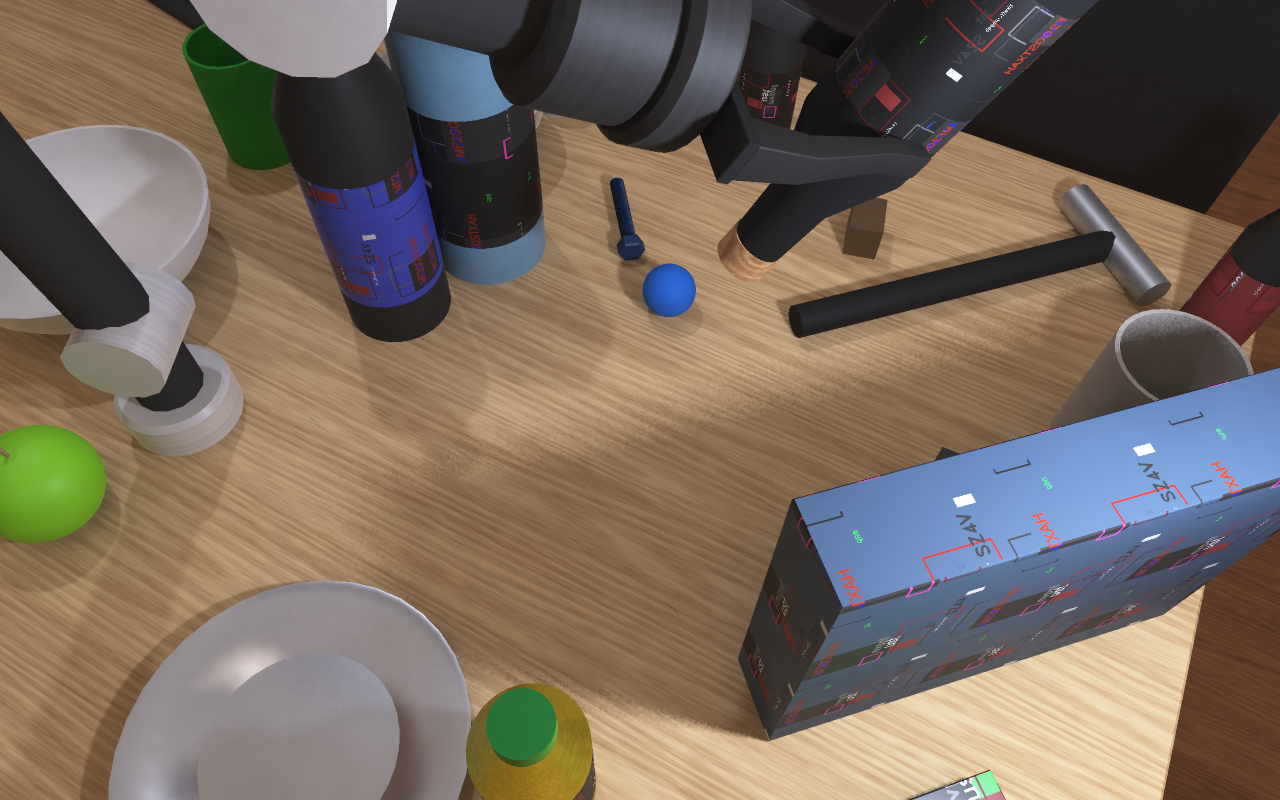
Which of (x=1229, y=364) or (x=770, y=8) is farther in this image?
(x=1229, y=364)

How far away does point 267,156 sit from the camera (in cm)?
75.6

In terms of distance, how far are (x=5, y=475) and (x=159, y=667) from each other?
0.144 m

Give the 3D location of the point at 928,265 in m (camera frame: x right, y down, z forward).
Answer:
(0.229, -0.107, 0.720)

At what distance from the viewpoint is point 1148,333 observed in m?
0.582

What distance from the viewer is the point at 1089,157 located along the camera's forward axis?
3.550 ft

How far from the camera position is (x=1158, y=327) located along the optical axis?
577 mm

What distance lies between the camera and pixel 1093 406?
0.573 metres

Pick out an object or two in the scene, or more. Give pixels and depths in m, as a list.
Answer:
- block [865, 228]: 0.700 m
- bottle [531, 747]: 0.382 m

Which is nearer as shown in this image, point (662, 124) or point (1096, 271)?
point (662, 124)

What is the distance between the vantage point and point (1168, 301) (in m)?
0.703

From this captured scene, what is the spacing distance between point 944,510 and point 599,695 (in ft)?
0.823

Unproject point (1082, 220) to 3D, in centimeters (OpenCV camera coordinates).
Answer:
(35.5, -14.4, 72.6)

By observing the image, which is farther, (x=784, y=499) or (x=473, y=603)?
(x=784, y=499)

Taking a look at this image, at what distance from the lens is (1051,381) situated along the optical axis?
65.8 cm

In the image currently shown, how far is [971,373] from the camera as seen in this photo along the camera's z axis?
661 millimetres

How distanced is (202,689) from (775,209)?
1.356 feet

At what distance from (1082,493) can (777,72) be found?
1.488 ft
